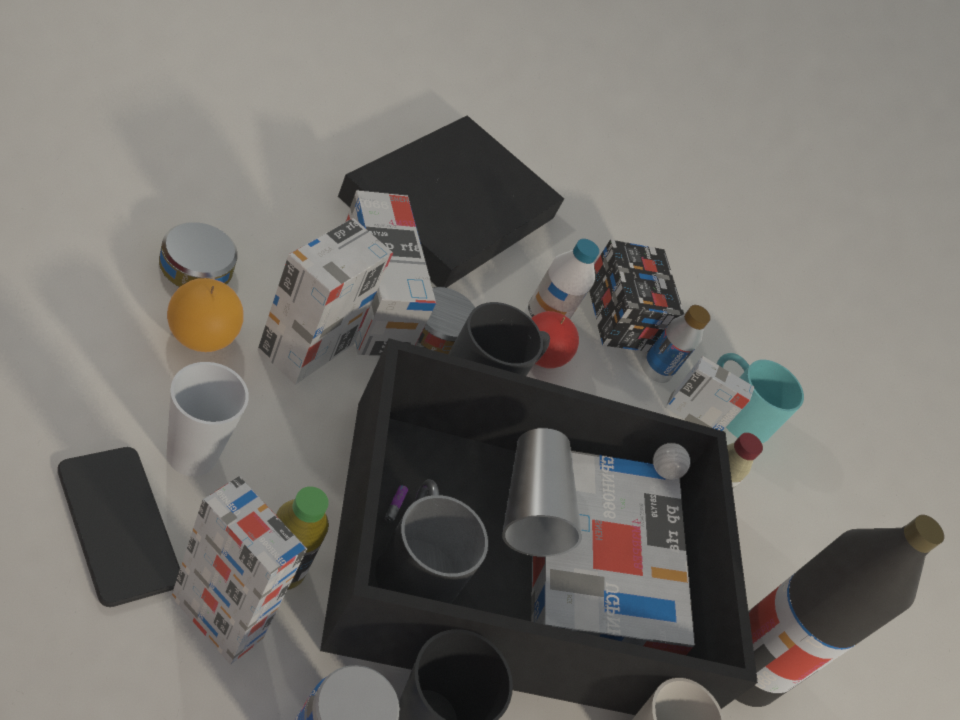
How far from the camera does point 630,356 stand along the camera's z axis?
1.42m

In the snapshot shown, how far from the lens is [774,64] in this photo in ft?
6.80

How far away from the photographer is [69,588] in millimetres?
970

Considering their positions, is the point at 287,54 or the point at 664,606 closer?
the point at 664,606

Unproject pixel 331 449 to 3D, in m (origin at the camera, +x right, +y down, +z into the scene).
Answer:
(-0.161, 0.097, 1.163)

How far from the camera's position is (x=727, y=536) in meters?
1.13

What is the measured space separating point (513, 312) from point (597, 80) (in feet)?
2.38

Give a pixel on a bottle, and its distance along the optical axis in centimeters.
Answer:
[675, 344], 135.8 centimeters

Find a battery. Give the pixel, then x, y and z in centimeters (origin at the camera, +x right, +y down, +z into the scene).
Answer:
(396, 503), at (-8.8, 15.1, 113.3)

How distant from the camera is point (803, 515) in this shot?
135.4 centimetres

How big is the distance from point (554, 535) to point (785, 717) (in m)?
0.33

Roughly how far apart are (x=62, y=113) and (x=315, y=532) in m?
0.69

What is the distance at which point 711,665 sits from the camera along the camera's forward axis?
40.08 inches

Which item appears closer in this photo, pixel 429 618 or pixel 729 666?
pixel 429 618

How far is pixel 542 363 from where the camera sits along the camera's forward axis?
4.335 feet

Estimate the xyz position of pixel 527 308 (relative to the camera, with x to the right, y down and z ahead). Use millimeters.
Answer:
(61, -66, 1388)

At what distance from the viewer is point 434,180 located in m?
1.43

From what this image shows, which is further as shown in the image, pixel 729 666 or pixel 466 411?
pixel 466 411

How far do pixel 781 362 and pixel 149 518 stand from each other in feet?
2.97
